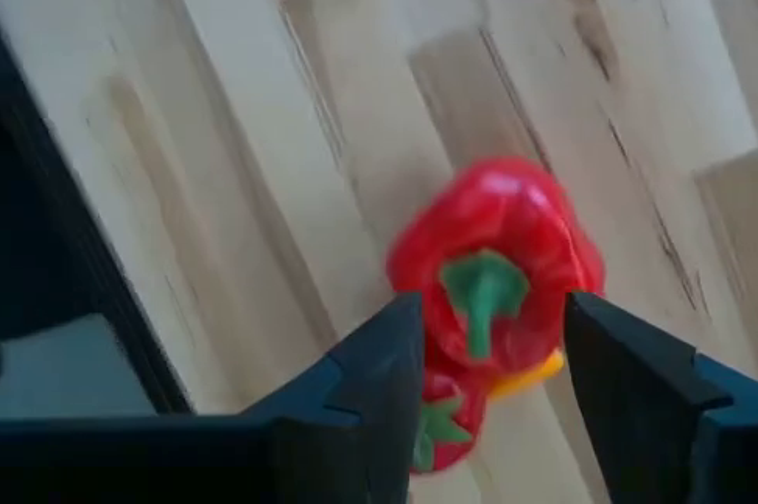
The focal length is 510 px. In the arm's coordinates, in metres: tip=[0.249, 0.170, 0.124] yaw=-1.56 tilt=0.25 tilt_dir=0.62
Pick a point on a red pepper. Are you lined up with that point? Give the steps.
Red pepper: at (494, 252)
Spot straight below the gripper: (513, 255)
Offset right in the picture ≈ -0.006 m
Offset up in the picture ≈ 0.001 m
Picture right, in the arm's axes = (cos(yaw), sin(yaw)) = (cos(-1.56), sin(-1.56)) = (0.011, -1.000)
Picture up, in the arm's axes = (-sin(yaw), cos(yaw)) = (1.000, 0.011)
Move = offset right · picture right + offset up · picture up = -0.006 · (0.011, -1.000) + 0.001 · (1.000, 0.011) = (0.001, 0.006) m
New position = tip + move = (0.249, 0.170) + (0.001, 0.006) = (0.250, 0.176) m
Length of the move = √(0.001² + 0.006²) = 0.006 m
Lined up (within 0.02 m)? 0.006 < 0.02, so yes
